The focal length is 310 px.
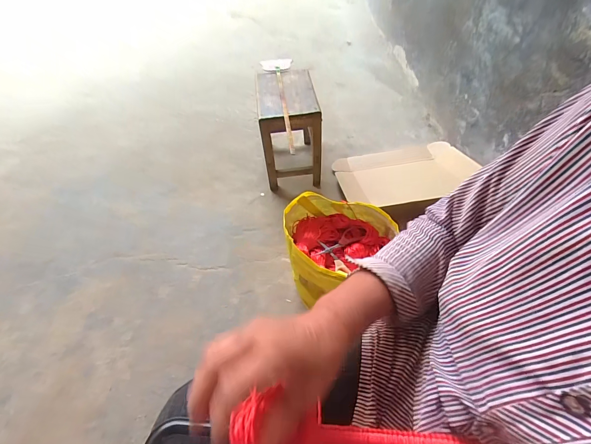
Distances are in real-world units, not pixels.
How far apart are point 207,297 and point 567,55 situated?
1.001 m

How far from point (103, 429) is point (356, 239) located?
2.355ft

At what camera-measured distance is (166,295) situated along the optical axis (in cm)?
88.7

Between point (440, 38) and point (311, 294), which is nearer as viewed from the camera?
point (311, 294)

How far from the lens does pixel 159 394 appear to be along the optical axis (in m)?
0.719

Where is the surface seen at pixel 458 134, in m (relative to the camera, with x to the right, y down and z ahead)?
(0.535, -0.286, 1.012)

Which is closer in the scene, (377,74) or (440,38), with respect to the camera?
(440,38)

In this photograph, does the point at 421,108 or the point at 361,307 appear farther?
the point at 421,108

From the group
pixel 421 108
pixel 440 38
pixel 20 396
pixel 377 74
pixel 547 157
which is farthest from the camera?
pixel 377 74

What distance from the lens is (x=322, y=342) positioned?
27.6 cm

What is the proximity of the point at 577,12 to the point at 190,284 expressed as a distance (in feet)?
3.519

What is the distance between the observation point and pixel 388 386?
346 millimetres

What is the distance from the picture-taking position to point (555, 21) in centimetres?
64.3

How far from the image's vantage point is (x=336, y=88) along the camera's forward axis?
1.425m

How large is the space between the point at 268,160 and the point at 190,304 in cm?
49.9

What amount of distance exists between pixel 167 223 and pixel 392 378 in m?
0.876

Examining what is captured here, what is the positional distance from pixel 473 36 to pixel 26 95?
1.823 metres

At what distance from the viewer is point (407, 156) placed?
1.146 meters

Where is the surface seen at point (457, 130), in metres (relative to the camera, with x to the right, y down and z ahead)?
(0.534, -0.302, 1.017)

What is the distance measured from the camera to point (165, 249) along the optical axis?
3.139 ft

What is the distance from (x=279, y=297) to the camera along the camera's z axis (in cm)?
86.6

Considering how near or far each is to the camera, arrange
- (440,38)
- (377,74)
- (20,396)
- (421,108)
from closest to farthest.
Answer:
(20,396), (440,38), (421,108), (377,74)

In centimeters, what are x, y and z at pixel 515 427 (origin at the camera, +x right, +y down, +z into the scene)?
(16.1, 15.0, 22.5)
